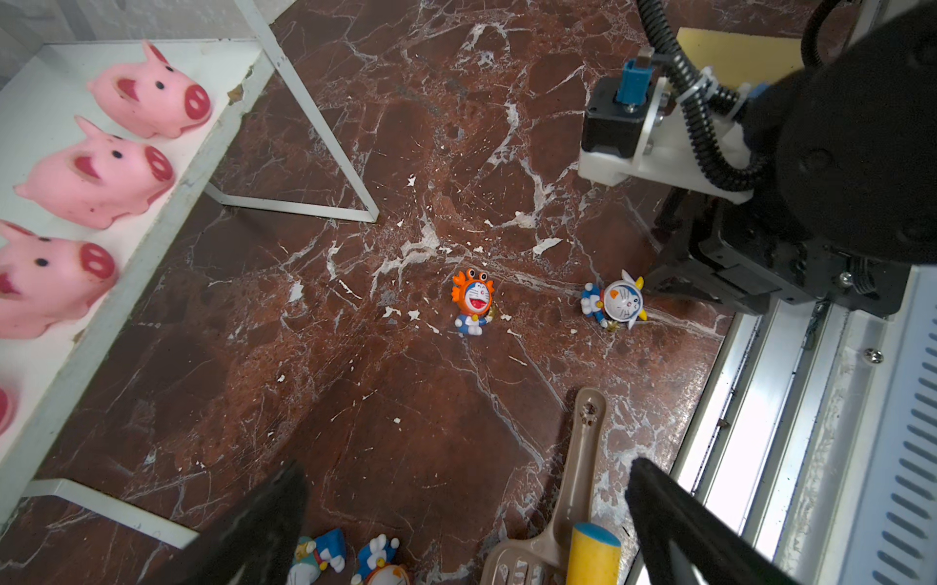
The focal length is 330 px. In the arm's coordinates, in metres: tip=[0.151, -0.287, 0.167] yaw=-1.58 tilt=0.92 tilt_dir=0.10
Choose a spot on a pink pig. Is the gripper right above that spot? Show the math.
Pink pig: pixel (148, 96)
Spot straight below the gripper: (495, 468)
Error right in the image ≈ -0.144 m
Error up in the image ≈ 0.149 m
Image right, in the arm's axes = (cos(yaw), sin(yaw)) = (cos(-1.58), sin(-1.58)) = (-0.009, -1.000)
Image up, in the arm's axes = (-sin(yaw), cos(yaw)) = (1.000, -0.009)
Move = error right * image right + error up * image up = -0.144 * (-0.009, -1.000) + 0.149 * (1.000, -0.009) = (0.150, 0.143) m
New position = tip + move = (0.151, -0.287) + (0.150, 0.143) = (0.301, -0.144) m
Length of the move = sqrt(0.150^2 + 0.143^2) = 0.207 m
Lined up (within 0.02 m)? 0.207 >= 0.02, so no
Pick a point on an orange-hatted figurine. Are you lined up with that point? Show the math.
Orange-hatted figurine: pixel (473, 289)
Spot straight below the gripper: (495, 468)
Error right in the image ≈ -0.011 m
Error up in the image ≈ 0.120 m
Image right, in the arm's axes = (cos(yaw), sin(yaw)) = (cos(-1.58), sin(-1.58)) = (-0.009, -1.000)
Image up, in the arm's axes = (-sin(yaw), cos(yaw)) = (1.000, -0.009)
Move = error right * image right + error up * image up = -0.011 * (-0.009, -1.000) + 0.120 * (1.000, -0.009) = (0.120, 0.010) m
New position = tip + move = (0.151, -0.287) + (0.120, 0.010) = (0.271, -0.277) m
Length of the move = sqrt(0.120^2 + 0.010^2) = 0.120 m
Lined up (within 0.02 m)? 0.120 >= 0.02, so no
